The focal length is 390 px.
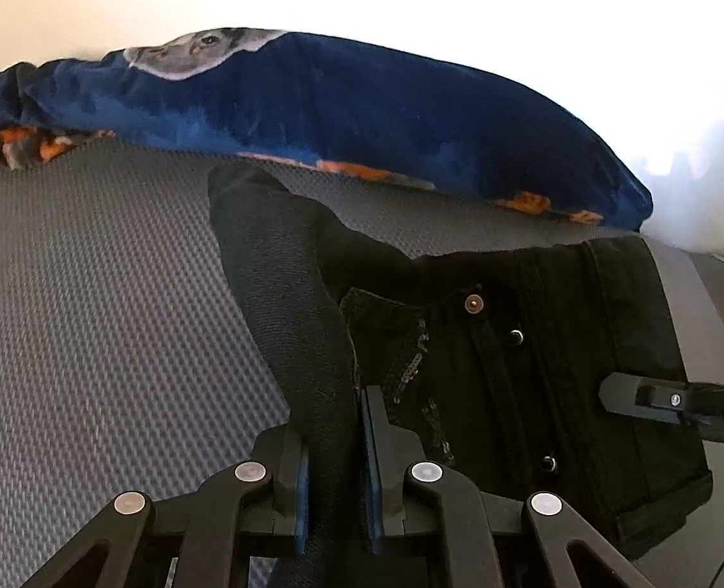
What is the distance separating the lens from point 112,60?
0.834 feet

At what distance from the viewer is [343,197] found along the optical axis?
32.8 centimetres

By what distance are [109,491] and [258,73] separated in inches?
11.49

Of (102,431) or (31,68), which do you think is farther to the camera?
(31,68)

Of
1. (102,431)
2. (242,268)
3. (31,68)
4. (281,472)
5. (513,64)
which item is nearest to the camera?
(281,472)

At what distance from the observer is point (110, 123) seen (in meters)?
0.259

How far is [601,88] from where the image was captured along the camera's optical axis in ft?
1.183

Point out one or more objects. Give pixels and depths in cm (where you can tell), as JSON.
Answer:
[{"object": "blue floral blanket", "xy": [334, 116], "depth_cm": 28.7}, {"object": "black pants", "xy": [526, 372]}]

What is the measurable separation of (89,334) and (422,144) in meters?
0.289

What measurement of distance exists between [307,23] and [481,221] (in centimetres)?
25.0

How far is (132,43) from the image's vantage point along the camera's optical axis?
0.280 metres

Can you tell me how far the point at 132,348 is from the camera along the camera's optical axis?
20.2 cm

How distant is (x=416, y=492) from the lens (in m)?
0.077

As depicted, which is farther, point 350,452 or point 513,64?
point 513,64

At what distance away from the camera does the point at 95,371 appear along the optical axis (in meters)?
0.186

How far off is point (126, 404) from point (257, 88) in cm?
23.6

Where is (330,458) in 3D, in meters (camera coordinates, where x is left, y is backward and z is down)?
(0.008, -0.097, 0.043)

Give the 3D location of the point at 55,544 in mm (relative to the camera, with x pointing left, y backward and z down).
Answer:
(150, -123, 127)
